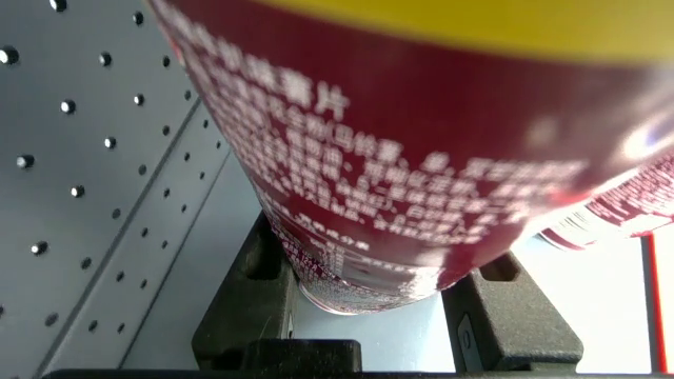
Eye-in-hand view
What's the distance from my viewpoint to the spot at pixel x=194, y=160? (in centimeters) 20.2cm.
distance from the spot at pixel x=94, y=212 to the spot at pixel x=67, y=207? (in centimeters) 1.2cm.
The spot at pixel x=177, y=324 to the spot at pixel x=448, y=359, how far? (in centimeters) 14.9cm.
what's the real distance the spot at pixel x=113, y=238 to the spot at pixel x=194, y=160
(in centimeters) 6.3cm.
